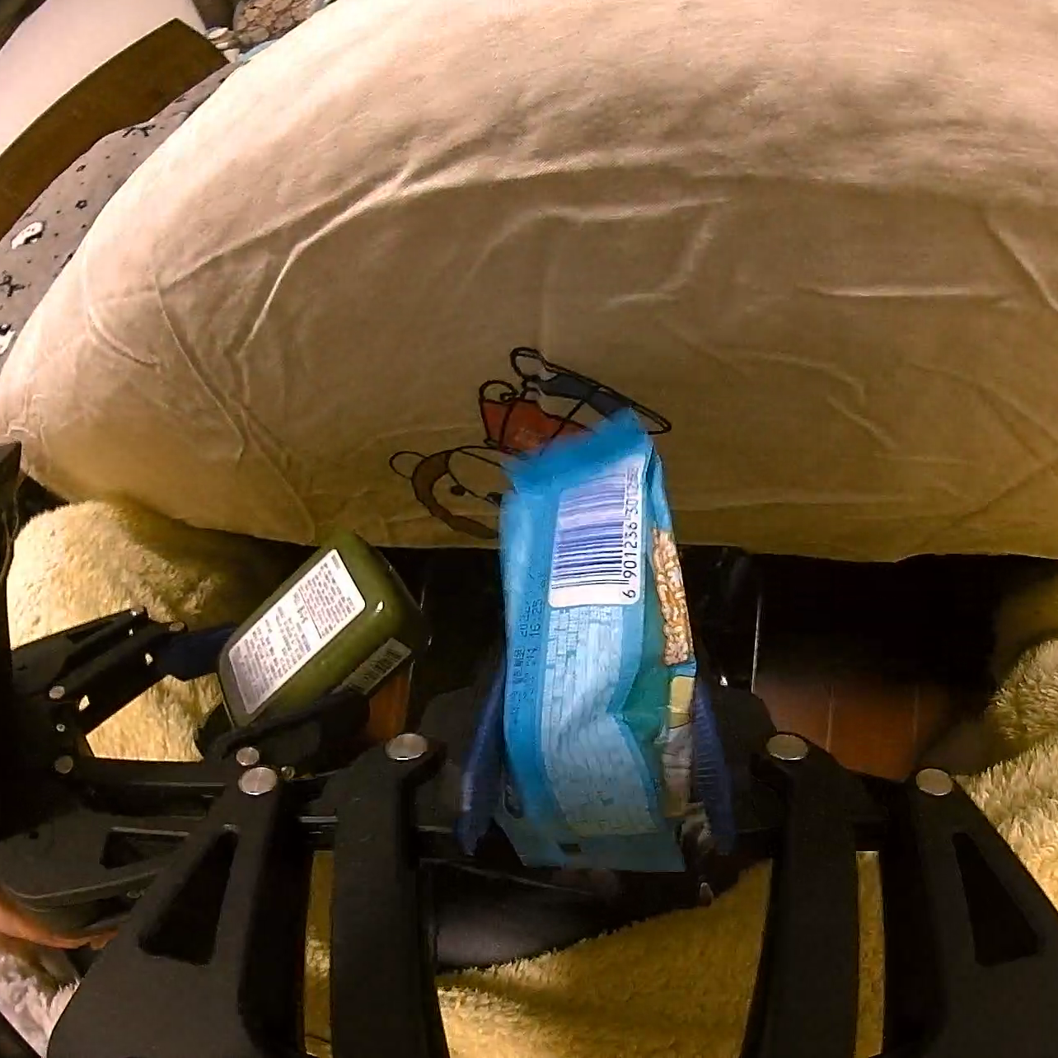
width (the blue wrapper pack): 3.4 centimeters.
depth at the blue wrapper pack: 8.6 centimeters.
